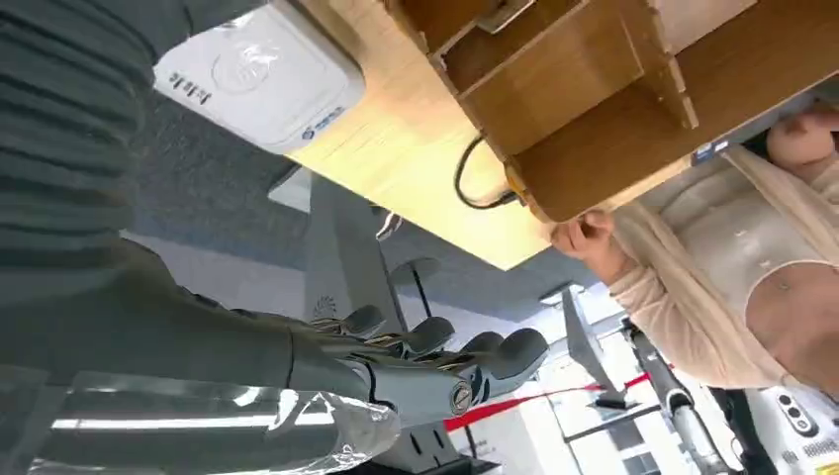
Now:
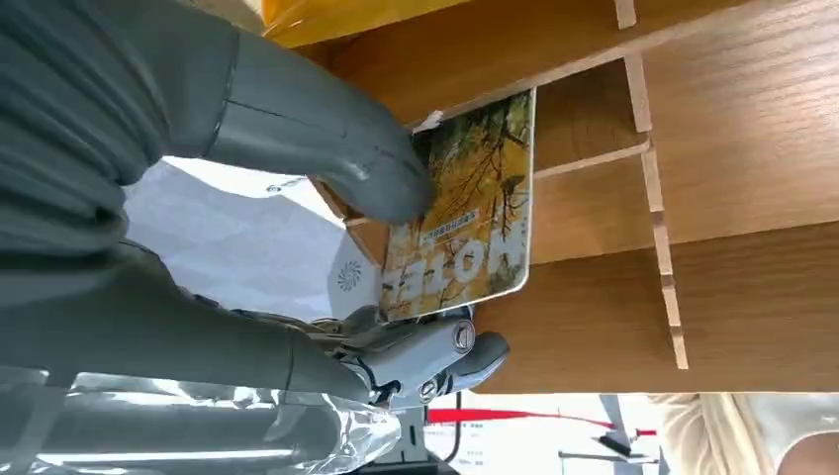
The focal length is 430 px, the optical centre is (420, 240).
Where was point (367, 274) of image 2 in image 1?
[342, 303]
